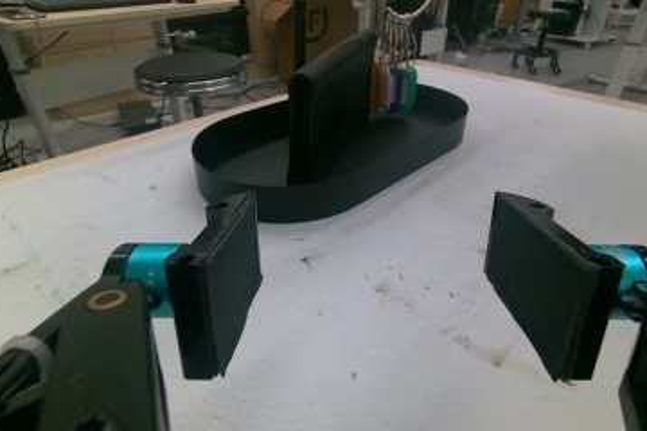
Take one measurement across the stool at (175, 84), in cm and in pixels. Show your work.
Actual size ≈ 28.0 cm
Edges: (137, 84), (243, 84)
Apparent size = 243 - 137 = 106 px
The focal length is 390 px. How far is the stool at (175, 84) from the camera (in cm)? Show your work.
Distance = focal length · actual size / apparent size = 390 · 28.0 / 106 = 103.0 cm
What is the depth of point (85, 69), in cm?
153.7
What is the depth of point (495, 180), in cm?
33.1
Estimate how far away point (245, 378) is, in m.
0.175
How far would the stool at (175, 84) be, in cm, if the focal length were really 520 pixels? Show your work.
Distance = focal length · actual size / apparent size = 520 · 28.0 / 106 = 137.4 cm
